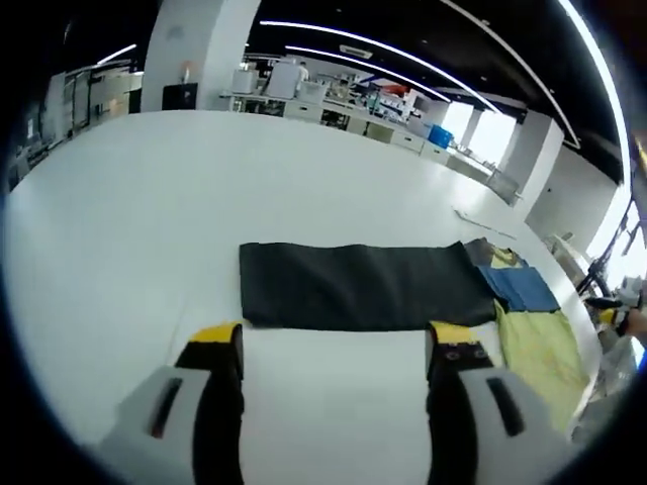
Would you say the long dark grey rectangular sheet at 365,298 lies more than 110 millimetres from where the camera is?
Yes
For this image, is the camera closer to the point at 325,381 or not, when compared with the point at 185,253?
Yes
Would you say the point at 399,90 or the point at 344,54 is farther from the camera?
It's the point at 399,90.
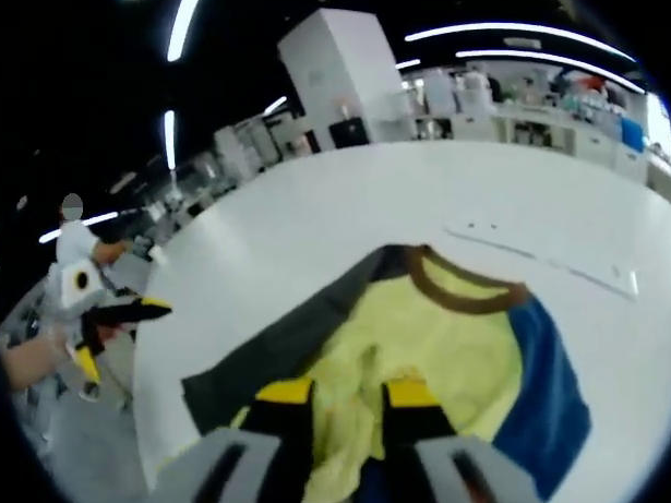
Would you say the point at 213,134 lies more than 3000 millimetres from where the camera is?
Yes
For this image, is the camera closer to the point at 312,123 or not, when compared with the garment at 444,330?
No
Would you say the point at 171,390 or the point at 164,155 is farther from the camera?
It's the point at 164,155.
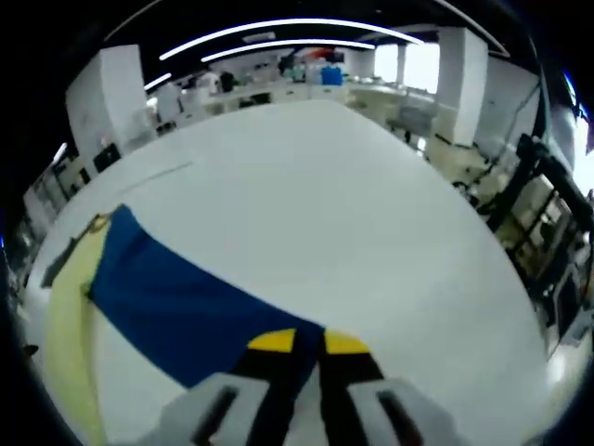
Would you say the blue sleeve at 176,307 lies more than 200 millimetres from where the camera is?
No
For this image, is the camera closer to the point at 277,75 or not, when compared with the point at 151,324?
No
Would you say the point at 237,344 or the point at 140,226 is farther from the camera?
It's the point at 140,226.
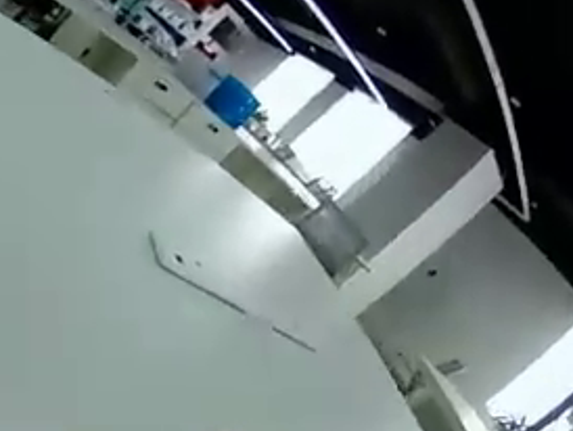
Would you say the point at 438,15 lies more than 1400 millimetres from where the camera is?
Yes
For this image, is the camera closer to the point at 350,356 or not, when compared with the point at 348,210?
Yes
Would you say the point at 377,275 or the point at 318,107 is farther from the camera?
It's the point at 318,107.
